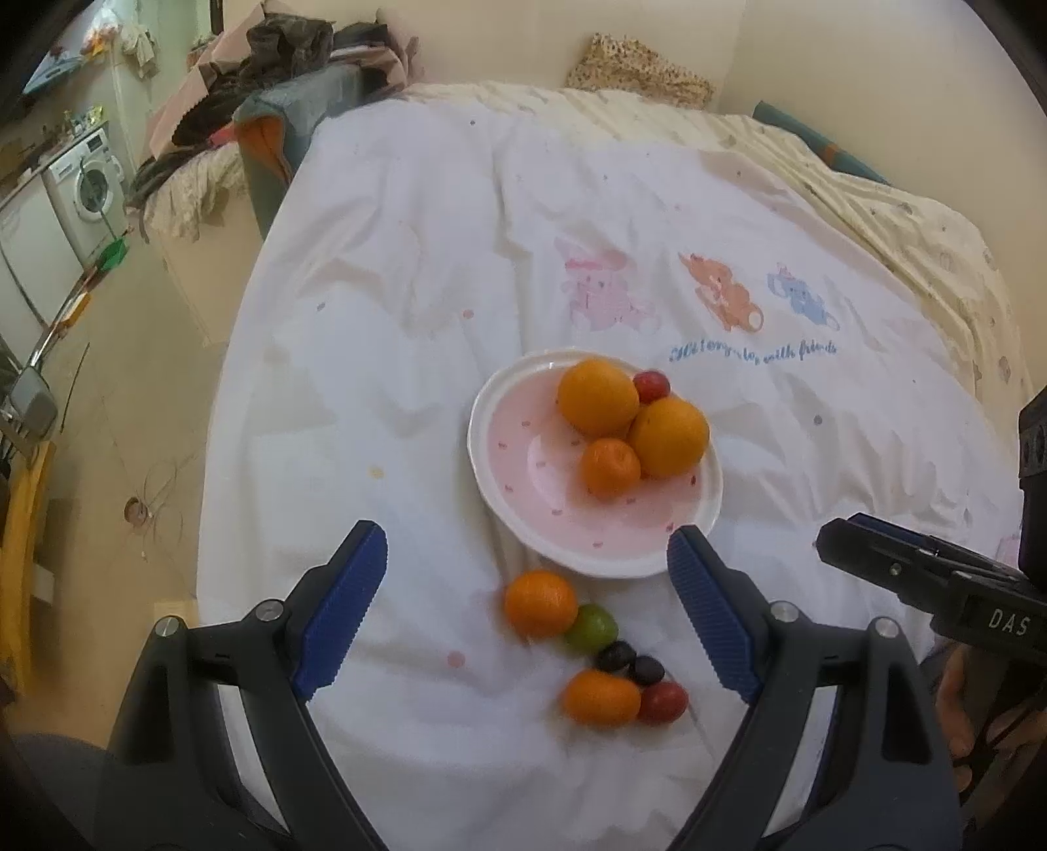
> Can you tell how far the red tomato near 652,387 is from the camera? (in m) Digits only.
0.310
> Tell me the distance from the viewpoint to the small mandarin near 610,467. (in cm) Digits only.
27.0
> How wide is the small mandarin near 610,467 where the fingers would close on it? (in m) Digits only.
0.044
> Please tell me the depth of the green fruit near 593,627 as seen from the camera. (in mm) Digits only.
215
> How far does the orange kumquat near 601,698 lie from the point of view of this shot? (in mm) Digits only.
177
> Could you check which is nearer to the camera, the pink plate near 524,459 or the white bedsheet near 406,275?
pink plate
